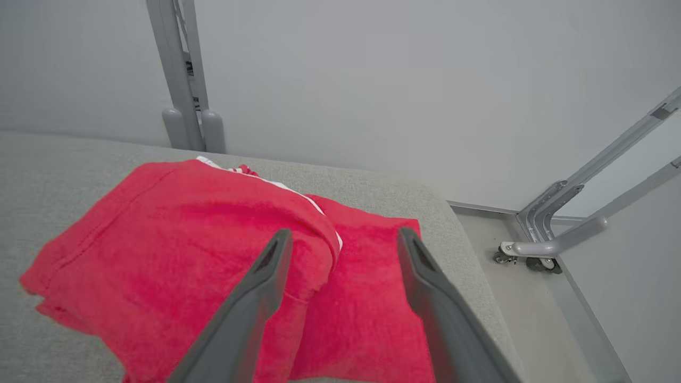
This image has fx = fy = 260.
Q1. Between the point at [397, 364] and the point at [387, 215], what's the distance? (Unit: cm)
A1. ~17.3 centimeters

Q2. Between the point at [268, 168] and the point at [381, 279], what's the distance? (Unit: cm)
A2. ~19.8 centimeters

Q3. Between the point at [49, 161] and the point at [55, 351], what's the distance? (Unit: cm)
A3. ~20.9 centimeters

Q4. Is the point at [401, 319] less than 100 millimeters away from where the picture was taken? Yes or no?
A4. No

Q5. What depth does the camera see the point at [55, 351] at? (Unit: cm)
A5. ~16.1 centimeters

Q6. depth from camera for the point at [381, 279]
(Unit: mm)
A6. ~229 millimeters

